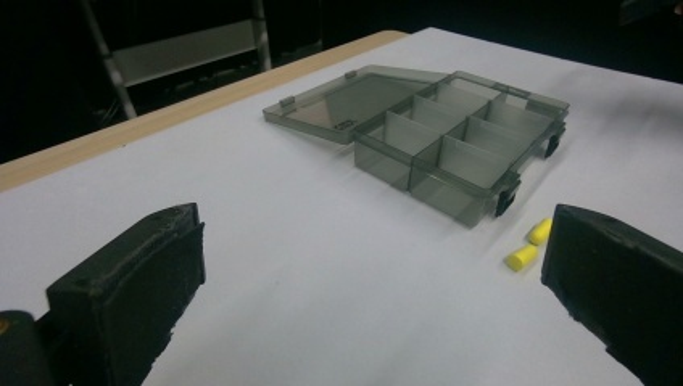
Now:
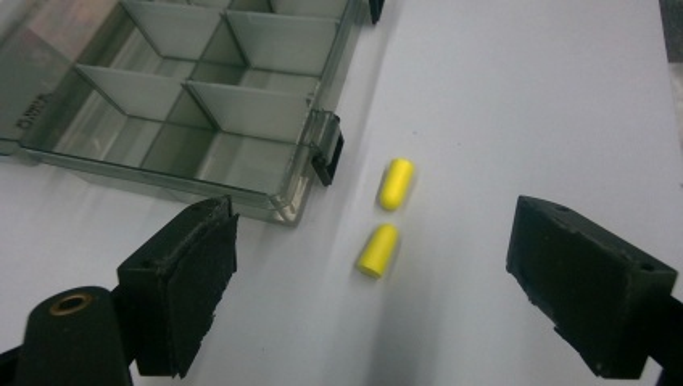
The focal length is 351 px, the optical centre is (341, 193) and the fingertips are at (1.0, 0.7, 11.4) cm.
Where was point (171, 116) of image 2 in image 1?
[424, 151]
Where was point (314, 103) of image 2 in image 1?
[513, 167]
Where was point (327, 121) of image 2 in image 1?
[515, 179]
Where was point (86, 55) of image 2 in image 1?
[390, 109]
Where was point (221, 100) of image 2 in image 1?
[456, 150]
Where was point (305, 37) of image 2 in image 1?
[508, 143]
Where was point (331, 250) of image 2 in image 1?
[489, 248]
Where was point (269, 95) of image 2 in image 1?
[488, 155]
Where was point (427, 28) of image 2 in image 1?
[581, 172]
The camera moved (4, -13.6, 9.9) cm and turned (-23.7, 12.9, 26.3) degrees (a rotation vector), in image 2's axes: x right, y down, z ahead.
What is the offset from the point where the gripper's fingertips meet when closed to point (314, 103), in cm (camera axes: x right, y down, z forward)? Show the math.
Same point in image 1: (513, 167)
Lens distortion: small
Corrected for the turn = (513, 167) rotated by (23.7, -12.9, -26.3) degrees = (379, -46)
Disparity in y = -46 − 103 = -149 px
Pixels from centre = -46 − 193 = -239 px
Depth = (focal length × move down − pixels from centre × move ahead) / disparity = (351 × (-13.6) − (-239) × 9.9) / (-149) = (-4773.6 − (-2366.1)) / (-149) = -2407.5 / (-149) = 16.2 cm
Right of the camera = (x − centre x) × depth / focal length = (314 − 341) × 16.2 / 351 = -1.2 cm
Down from the camera = (y − centre y) × depth / focal length = (103 − 193) × 16.2 / 351 = -4.2 cm
From the fingertips = (right, down, depth) − fingertips = (-1.2, -4.2, 16.2) − (1.0, 0.7, 11.4) = (-2.2, -4.9, 4.8) cm
Between the fingers? no
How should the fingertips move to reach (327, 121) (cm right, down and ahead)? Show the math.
Same point in image 1: (515, 179)
Lens distortion: small
Corrected for the turn = (515, 179) rotated by (23.7, -12.9, -26.3) degrees = (385, -33)
Disparity in y = -33 − 121 = -154 px
Pixels from centre = -33 − 193 = -226 px
Depth = (focal length × move down − pixels from centre × move ahead) / disparity = (351 × (-13.6) − (-226) × 9.9) / (-154) = (-4773.6 − (-2237.4)) / (-154) = -2536.2 / (-154) = 16.5 cm
Right of the camera = (x − centre x) × depth / focal length = (327 − 341) × 16.5 / 351 = -0.7 cm
Down from the camera = (y − centre y) × depth / focal length = (121 − 193) × 16.5 / 351 = -3.4 cm
From the fingertips = (right, down, depth) − fingertips = (-0.7, -3.4, 16.5) − (1.0, 0.7, 11.4) = (-1.7, -4.1, 5.1) cm
Between the fingers? no
